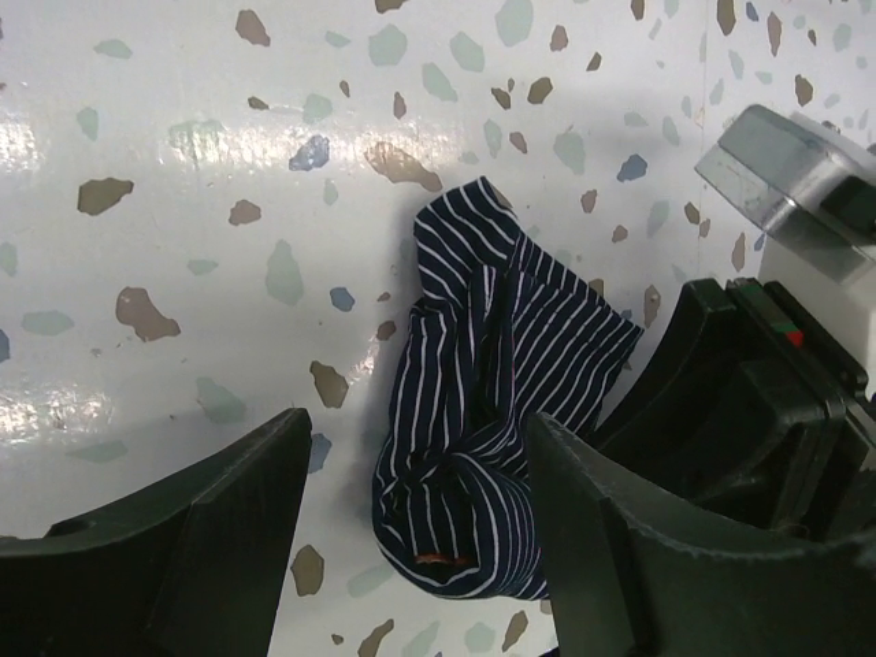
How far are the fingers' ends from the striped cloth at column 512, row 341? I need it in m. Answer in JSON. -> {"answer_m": 0.073}
